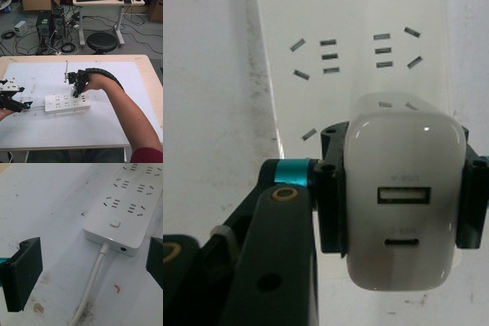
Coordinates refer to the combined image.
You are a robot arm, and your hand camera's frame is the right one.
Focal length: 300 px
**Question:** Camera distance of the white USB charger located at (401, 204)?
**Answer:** 8.9 cm

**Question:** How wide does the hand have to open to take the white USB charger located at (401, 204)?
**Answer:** 3.4 cm

